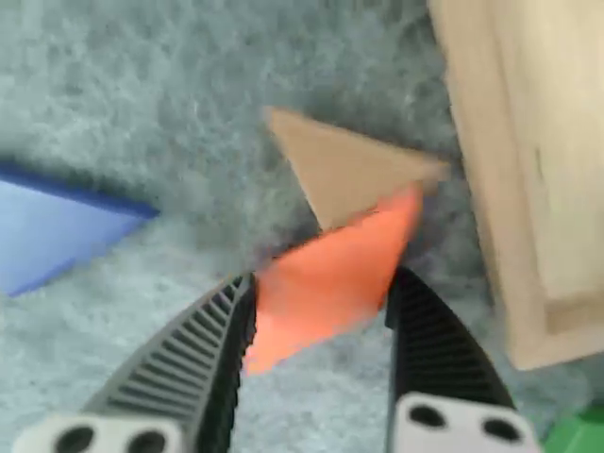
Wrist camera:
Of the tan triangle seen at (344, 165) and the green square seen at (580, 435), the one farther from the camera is the green square.
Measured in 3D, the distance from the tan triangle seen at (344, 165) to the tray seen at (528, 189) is forty-eight millimetres.
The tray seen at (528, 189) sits one hundred ten millimetres from the camera.
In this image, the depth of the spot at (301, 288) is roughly one hundred seventeen millimetres.
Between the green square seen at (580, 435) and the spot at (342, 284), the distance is ninety-three millimetres.
